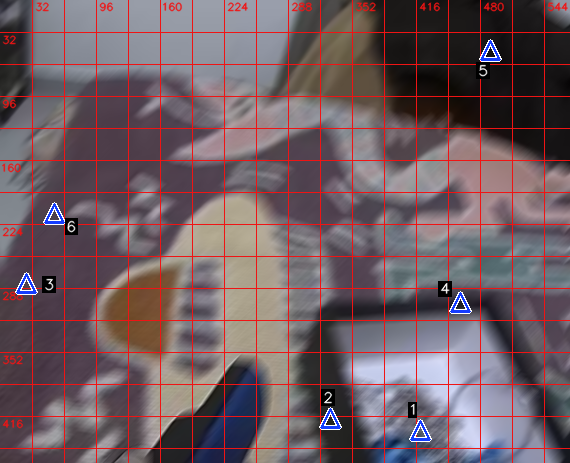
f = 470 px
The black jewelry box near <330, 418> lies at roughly 0.205m from the camera.
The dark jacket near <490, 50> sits 0.590m from the camera.
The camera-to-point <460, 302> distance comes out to 0.244m.
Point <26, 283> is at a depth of 0.243m.
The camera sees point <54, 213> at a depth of 0.288m.
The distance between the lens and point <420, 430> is 0.230m.
